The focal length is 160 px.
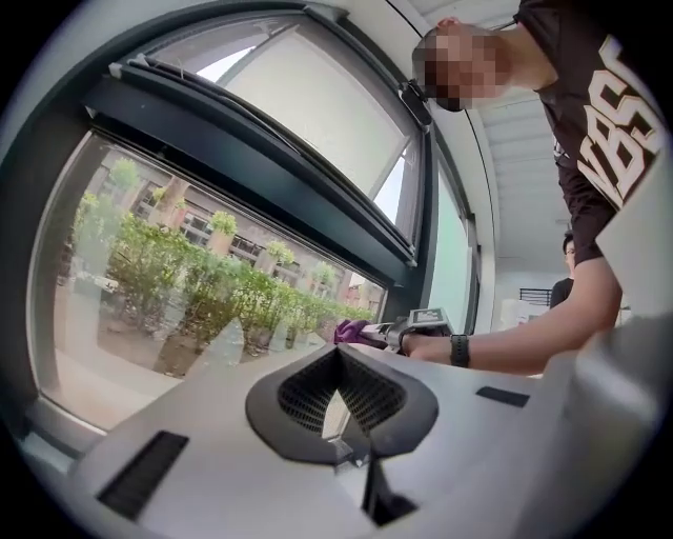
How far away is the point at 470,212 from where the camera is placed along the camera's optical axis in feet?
6.43

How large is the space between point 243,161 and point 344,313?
0.40 meters

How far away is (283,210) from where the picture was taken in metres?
0.23

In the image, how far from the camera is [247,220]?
26.4 cm

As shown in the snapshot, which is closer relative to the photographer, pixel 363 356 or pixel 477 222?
pixel 363 356

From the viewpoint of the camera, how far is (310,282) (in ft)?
1.19

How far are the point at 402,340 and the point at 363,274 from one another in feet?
0.71

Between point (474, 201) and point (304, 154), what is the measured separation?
263.7 cm

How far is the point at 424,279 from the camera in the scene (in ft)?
1.44

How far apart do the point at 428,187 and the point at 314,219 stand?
525 millimetres

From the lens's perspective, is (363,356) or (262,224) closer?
(363,356)

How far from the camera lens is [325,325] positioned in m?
0.39

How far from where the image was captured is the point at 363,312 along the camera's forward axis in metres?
0.47

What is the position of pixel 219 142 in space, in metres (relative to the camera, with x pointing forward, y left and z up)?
(0.152, 0.160, 0.172)

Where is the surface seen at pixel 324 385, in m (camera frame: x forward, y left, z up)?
(0.084, 0.008, -0.072)

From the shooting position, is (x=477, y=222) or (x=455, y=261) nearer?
(x=455, y=261)

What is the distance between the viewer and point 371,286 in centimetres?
47.8

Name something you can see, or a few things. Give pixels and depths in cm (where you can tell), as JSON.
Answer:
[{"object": "glass", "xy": [169, 285]}, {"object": "cloth", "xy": [349, 332], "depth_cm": 35.5}]
